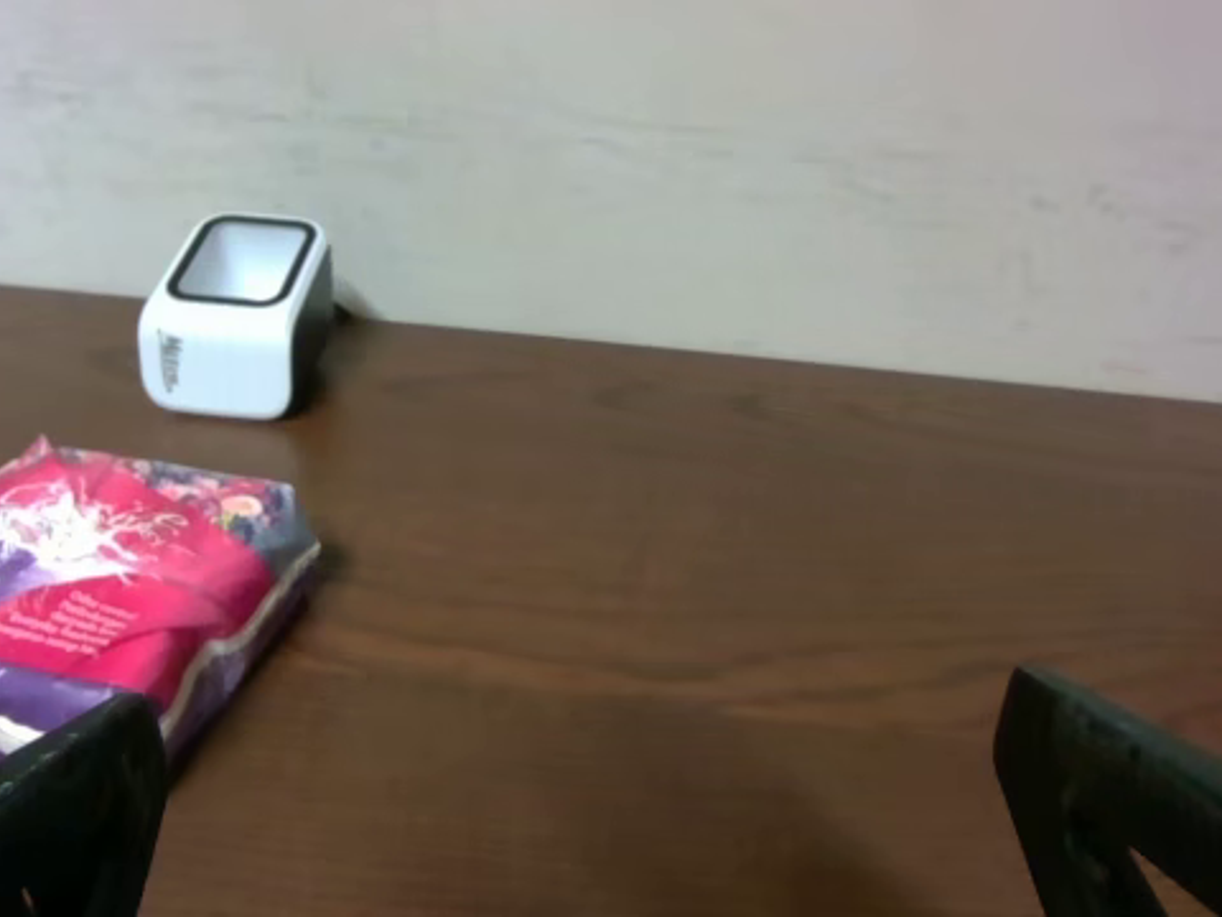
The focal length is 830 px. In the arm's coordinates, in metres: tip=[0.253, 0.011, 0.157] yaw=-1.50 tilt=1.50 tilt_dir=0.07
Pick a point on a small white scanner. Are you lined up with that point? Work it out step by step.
Small white scanner: at (240, 306)
Spot straight below the gripper: below the picture
Error right in the picture ≈ -0.180 m
Error up in the picture ≈ 0.377 m
Picture right, in the arm's axes = (cos(yaw), sin(yaw)) = (cos(-1.50), sin(-1.50)) = (0.071, -0.997)
Picture up, in the arm's axes = (-sin(yaw), cos(yaw)) = (0.997, 0.071)
Move = error right × picture right + error up × picture up = -0.180 × (0.071, -0.997) + 0.377 × (0.997, 0.071) = (0.363, 0.206) m
Goal = tip + move = (0.253, 0.011) + (0.363, 0.206) = (0.616, 0.217) m
Length of the move = √(0.363² + 0.206²) = 0.417 m
Lined up (within 0.02 m)? 0.417 ≥ 0.02, so no
